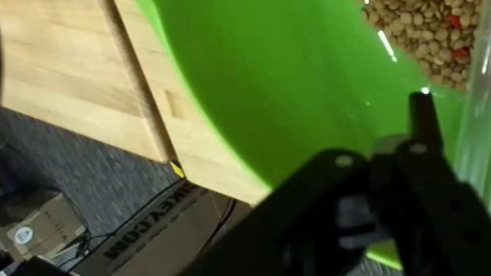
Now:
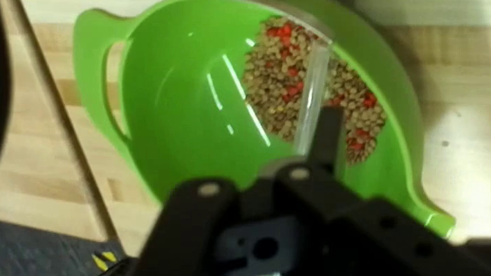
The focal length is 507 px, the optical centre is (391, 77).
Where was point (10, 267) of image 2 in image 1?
[99, 163]
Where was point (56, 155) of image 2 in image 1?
[106, 55]
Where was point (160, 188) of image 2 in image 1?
[220, 111]
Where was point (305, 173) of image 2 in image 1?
on the gripper
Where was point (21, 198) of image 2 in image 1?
[73, 104]
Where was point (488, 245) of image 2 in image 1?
on the gripper
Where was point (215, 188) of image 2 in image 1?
on the gripper
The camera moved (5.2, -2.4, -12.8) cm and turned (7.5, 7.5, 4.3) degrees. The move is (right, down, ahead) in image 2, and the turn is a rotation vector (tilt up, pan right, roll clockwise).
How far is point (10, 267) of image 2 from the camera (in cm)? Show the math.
In image 1: (99, 163)
Lens distortion: small
Without the rotation = (99, 163) rotated by (-7.5, -7.5, -4.3) degrees = (1, 272)
Shift in x = 1 − 10 = -9 px, too small to triangulate
Depth by eye ≈ 252.3 cm
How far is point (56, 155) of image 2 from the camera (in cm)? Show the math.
In image 1: (106, 55)
Lens distortion: small
Without the rotation = (106, 55) rotated by (-7.5, -7.5, -4.3) degrees = (11, 149)
Shift in x = 11 − 56 = -45 px
Pixels from centre = 11 − 391 = -380 px
Depth = (focal length × move right − pixels from centre × move ahead) / shift = (507 × 5.2 − (-380) × (-12.8)) / (-45) = (2636.4 − 4864) / (-45) = -2227.6 / (-45) = 49.5 cm
